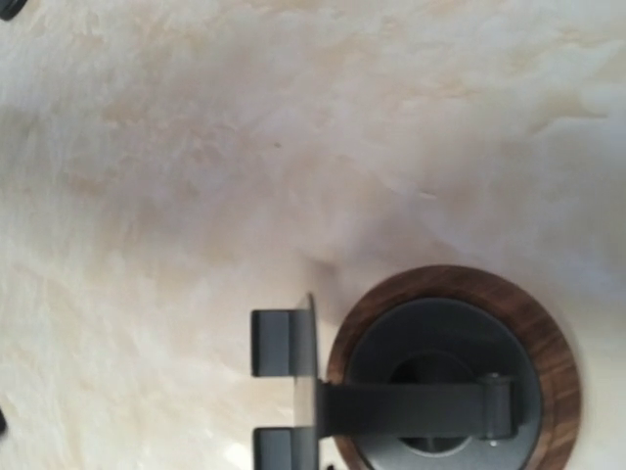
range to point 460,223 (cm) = 17.5
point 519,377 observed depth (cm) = 14.2
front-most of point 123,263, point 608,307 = point 608,307
